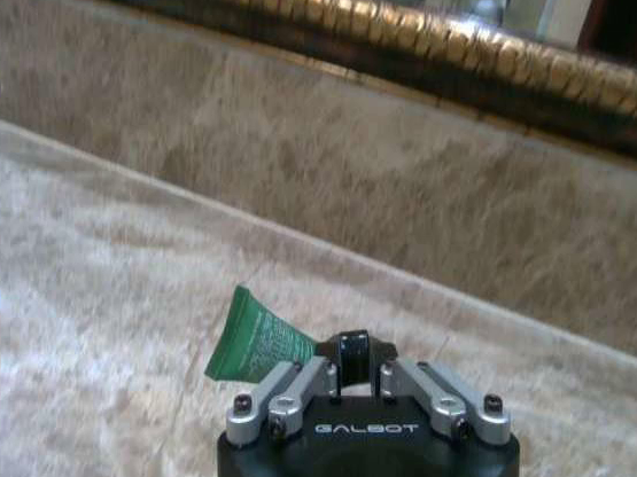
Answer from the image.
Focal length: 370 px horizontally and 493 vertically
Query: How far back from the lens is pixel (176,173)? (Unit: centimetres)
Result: In camera coordinates, pixel (176,173) has a depth of 41 centimetres.
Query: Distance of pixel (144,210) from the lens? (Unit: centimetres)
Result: In this image, the depth of pixel (144,210) is roughly 38 centimetres.
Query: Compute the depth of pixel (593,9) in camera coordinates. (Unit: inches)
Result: The distance from the camera to pixel (593,9) is 45 inches.
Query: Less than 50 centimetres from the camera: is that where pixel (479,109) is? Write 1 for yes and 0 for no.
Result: 1
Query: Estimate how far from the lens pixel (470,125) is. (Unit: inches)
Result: Pixel (470,125) has a depth from the camera of 12 inches.
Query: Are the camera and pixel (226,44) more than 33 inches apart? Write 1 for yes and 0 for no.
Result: 0
